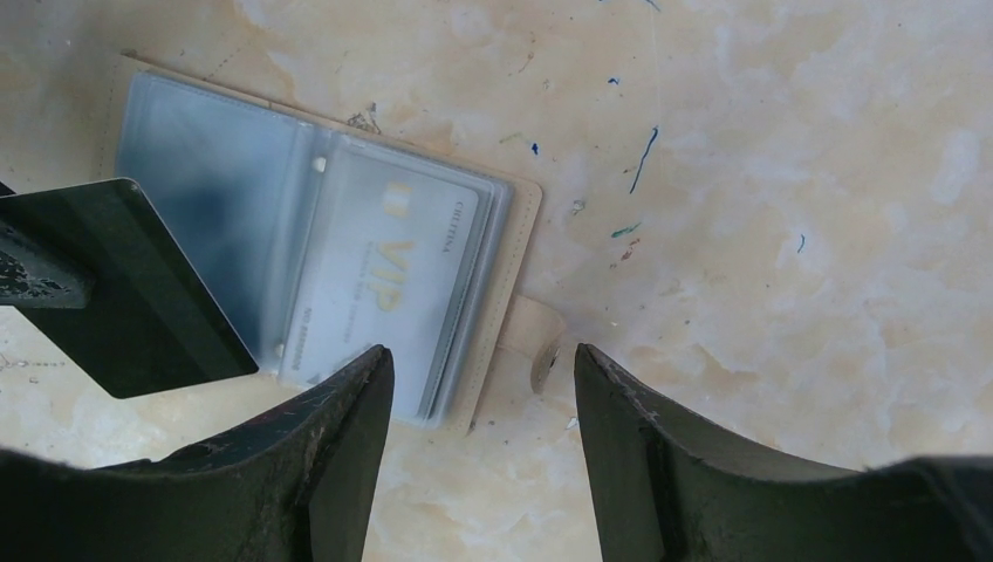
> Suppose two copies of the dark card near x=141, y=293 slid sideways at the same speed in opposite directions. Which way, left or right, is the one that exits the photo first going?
left
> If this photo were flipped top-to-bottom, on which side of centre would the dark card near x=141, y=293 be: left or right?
left
